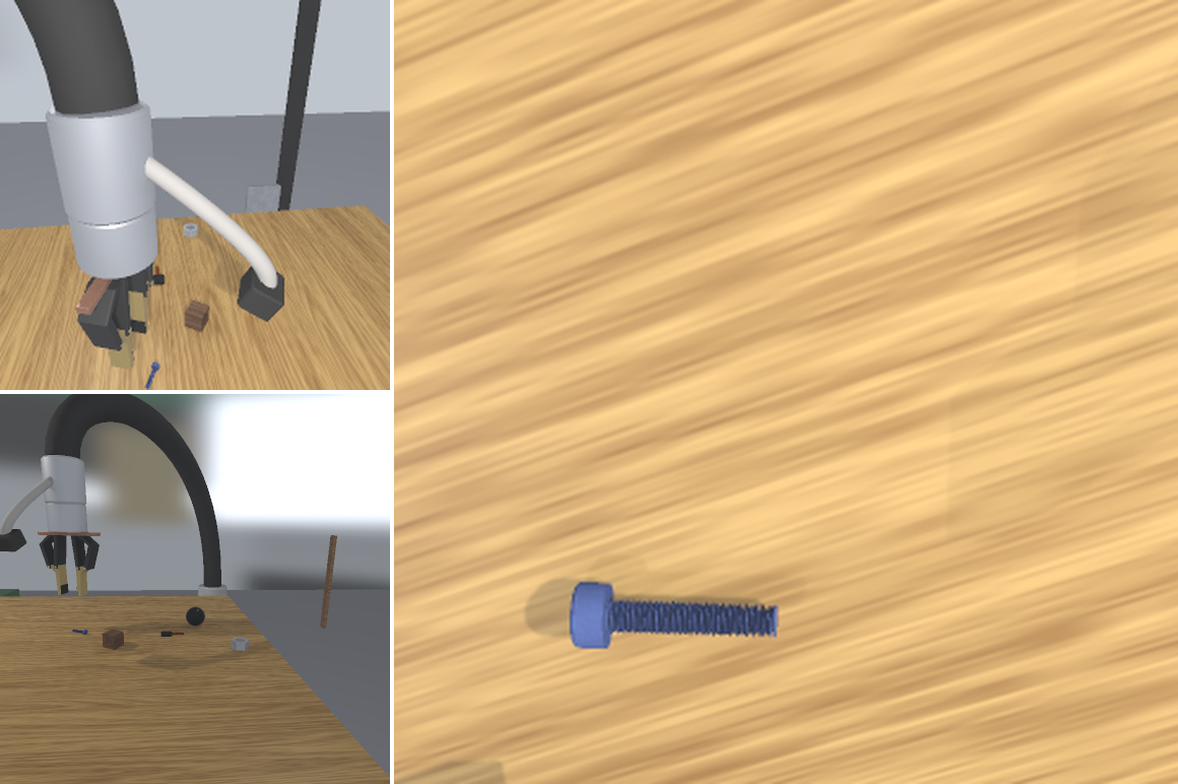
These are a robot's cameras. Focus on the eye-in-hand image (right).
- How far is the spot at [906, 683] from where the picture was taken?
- 19.5 centimetres
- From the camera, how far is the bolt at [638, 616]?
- 18.5 centimetres
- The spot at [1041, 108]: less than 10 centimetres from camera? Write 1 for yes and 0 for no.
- 0
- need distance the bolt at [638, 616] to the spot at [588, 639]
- 0.8 centimetres
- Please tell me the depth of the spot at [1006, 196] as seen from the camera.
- 16.6 centimetres
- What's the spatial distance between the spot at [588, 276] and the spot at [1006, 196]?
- 5.5 centimetres
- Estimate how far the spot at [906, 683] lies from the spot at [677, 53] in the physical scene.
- 9.7 centimetres
